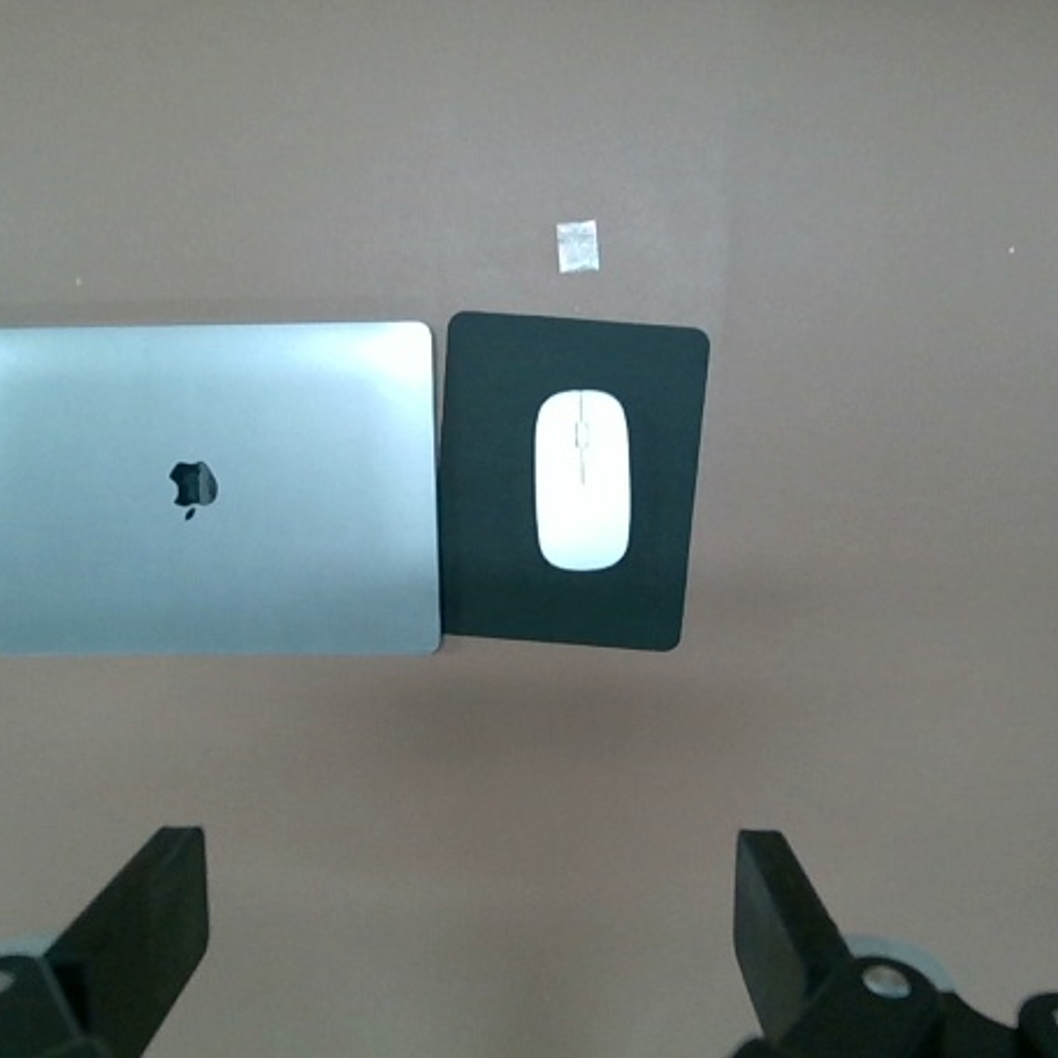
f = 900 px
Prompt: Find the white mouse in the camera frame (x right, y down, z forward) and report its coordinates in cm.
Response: (3.2, -4.3, 56.5)

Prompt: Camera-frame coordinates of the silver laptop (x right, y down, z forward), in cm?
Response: (-21.8, -1.4, 56.7)

